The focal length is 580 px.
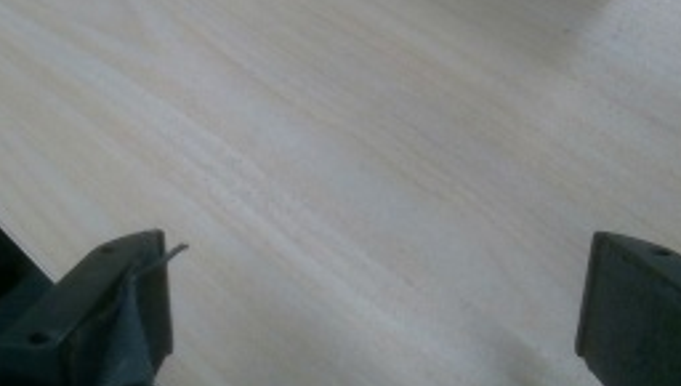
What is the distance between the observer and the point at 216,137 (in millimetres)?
149

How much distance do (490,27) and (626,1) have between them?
39 mm

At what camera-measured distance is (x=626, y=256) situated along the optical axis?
3.37 inches

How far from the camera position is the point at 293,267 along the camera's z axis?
13.0cm

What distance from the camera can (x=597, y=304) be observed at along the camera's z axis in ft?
0.303

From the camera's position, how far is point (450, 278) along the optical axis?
0.128m

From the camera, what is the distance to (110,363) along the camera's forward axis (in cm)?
6.8

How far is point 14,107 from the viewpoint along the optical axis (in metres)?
0.157

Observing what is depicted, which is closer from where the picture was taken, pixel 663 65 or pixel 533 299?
pixel 533 299

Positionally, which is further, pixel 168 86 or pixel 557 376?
pixel 168 86

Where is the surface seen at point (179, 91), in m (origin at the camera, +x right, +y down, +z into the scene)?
(-0.044, -0.027, 0.157)

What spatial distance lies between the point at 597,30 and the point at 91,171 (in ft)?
0.458

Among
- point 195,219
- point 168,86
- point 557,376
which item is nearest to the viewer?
point 557,376

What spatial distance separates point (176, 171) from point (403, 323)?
0.220ft

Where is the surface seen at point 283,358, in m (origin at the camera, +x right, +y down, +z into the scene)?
(-0.012, 0.035, 0.120)

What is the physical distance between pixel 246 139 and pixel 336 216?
32 millimetres

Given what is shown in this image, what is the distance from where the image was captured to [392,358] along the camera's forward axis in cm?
11.9

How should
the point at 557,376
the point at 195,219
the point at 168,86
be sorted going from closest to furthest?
the point at 557,376, the point at 195,219, the point at 168,86

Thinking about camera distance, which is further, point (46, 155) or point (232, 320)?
point (46, 155)

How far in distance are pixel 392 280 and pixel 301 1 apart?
9.0 cm

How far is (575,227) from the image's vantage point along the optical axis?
0.435ft

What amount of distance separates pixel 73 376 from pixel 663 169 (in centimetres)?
13.4

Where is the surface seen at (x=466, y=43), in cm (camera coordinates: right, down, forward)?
(3.4, -4.0, 16.1)
